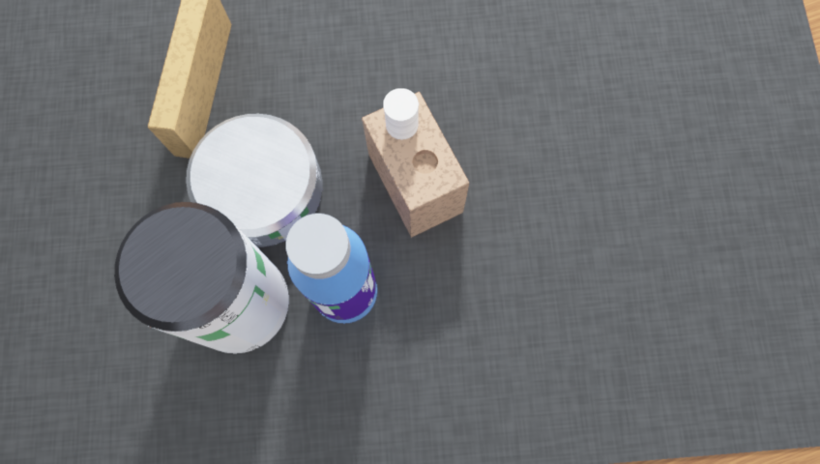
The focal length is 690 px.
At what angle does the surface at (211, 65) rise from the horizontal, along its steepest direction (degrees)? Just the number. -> 90
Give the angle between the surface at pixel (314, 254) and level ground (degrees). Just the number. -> 0
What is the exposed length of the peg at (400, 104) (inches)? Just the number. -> 1.1
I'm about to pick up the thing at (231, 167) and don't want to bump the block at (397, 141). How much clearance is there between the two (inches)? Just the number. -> 1.4
